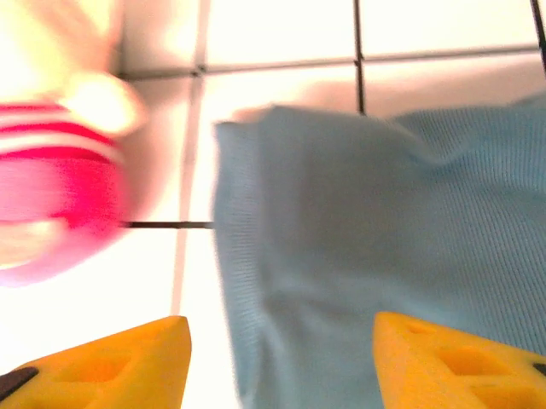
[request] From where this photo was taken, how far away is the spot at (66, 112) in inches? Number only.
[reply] 5.9
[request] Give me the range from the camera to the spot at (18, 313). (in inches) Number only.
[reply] 7.5
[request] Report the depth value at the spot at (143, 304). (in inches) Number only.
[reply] 7.1
